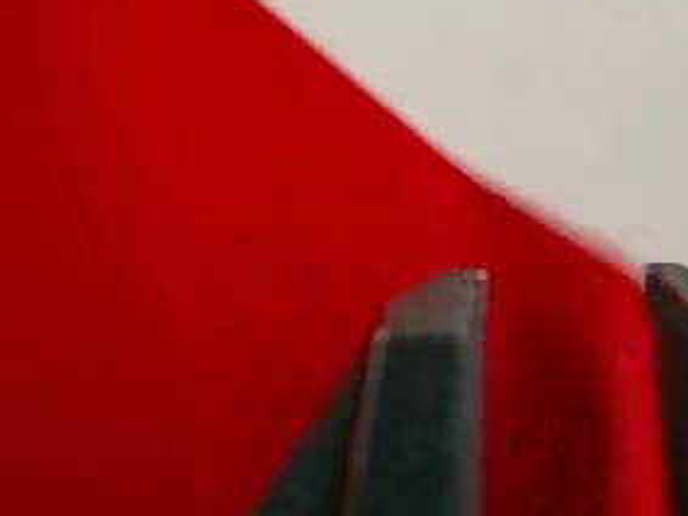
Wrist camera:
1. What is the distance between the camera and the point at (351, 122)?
0.123 metres
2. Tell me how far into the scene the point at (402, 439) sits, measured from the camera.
0.066 metres
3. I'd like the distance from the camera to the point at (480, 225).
0.113 metres
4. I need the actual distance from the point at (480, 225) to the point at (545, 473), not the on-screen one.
0.034 metres
